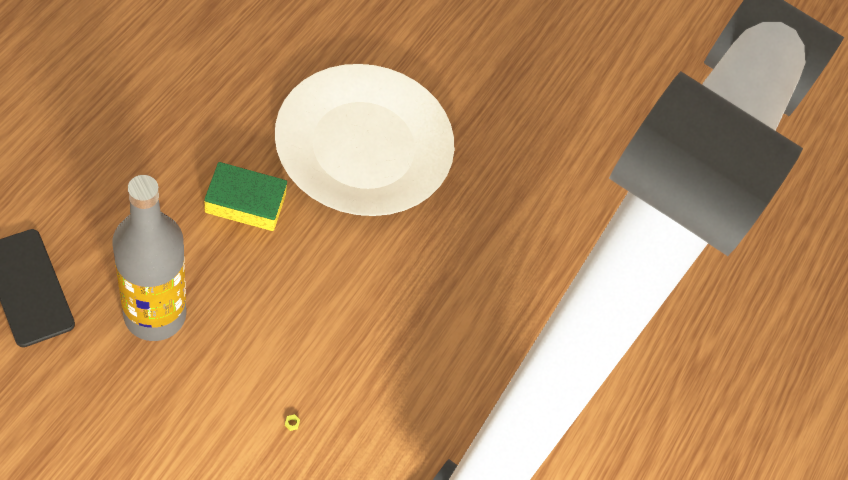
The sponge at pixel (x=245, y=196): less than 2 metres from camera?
Yes.
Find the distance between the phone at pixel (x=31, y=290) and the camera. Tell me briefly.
The depth of the phone at pixel (x=31, y=290) is 1.44 metres.
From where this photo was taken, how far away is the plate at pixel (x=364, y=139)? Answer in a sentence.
The z-distance from the camera to the plate at pixel (x=364, y=139) is 1.62 metres.
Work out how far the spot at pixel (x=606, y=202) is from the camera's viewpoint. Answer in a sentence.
Measured from the camera, the spot at pixel (x=606, y=202) is 1.64 metres away.
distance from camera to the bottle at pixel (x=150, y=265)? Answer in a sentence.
The photo places the bottle at pixel (x=150, y=265) at a depth of 1.27 metres.
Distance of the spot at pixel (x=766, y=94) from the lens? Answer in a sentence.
The spot at pixel (x=766, y=94) has a depth from the camera of 0.87 metres.
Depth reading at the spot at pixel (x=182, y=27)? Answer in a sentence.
The z-distance from the camera to the spot at pixel (x=182, y=27) is 1.67 metres.
